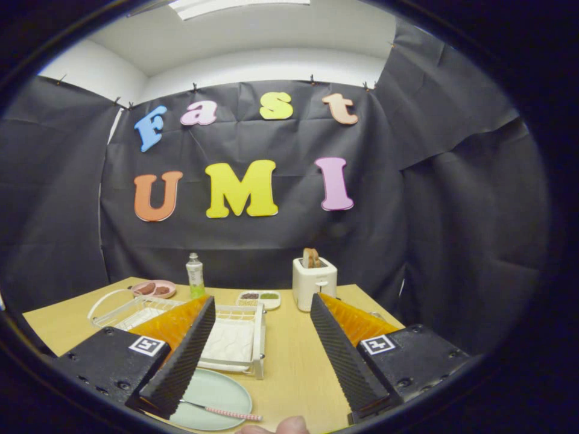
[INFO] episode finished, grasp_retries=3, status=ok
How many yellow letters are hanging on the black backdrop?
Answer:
Two
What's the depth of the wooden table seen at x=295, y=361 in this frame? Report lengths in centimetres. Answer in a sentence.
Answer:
As far as I can tell, the wooden table seen at x=295, y=361 is 29.0 cm from the camera.
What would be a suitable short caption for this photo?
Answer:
Robot gripper over a tabletop kitchen scene
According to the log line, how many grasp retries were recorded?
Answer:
3 retries
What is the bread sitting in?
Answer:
The bread is sitting in the white toaster.
